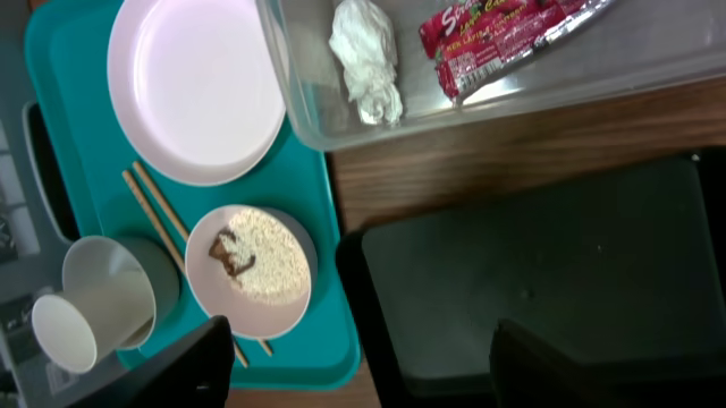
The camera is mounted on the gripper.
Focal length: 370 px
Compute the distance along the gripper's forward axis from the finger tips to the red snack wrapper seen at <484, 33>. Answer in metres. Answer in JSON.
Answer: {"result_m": 0.204}
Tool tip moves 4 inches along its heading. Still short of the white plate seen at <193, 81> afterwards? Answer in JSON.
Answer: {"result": true}
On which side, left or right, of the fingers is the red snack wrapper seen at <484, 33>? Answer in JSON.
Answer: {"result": "right"}
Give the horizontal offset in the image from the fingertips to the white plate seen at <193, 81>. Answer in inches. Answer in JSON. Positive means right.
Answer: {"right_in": -6.1}
